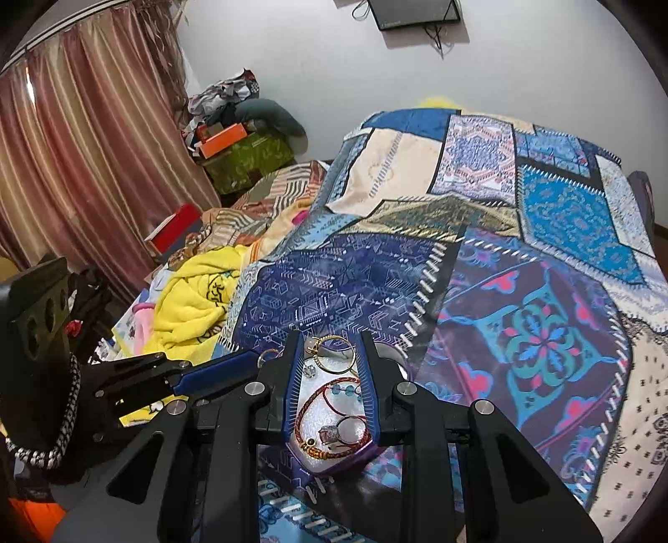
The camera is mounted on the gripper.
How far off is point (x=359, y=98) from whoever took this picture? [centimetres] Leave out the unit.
116.7

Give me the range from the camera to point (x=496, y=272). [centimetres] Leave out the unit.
18.6

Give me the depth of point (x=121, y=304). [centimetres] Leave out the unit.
132.2

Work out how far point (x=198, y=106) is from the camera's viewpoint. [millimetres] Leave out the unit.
1248

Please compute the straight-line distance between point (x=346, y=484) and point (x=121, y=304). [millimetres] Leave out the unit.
1827

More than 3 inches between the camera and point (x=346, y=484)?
yep

